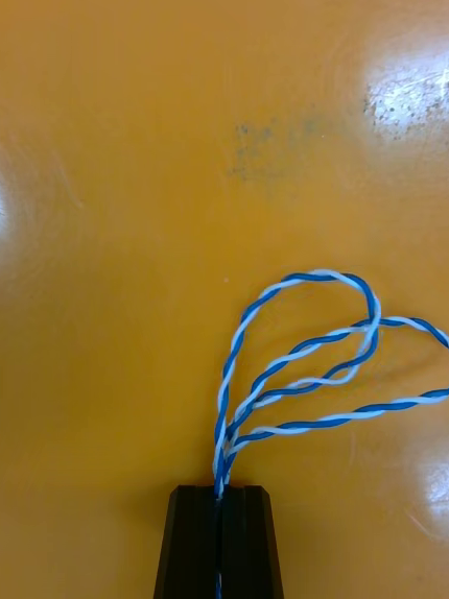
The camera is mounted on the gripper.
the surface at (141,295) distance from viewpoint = 8.9 cm.
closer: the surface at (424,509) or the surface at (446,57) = The surface at (446,57).
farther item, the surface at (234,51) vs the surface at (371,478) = The surface at (371,478).
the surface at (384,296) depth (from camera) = 9.0 cm.
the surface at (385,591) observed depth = 10.9 cm.
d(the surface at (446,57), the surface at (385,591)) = 12.8 cm.
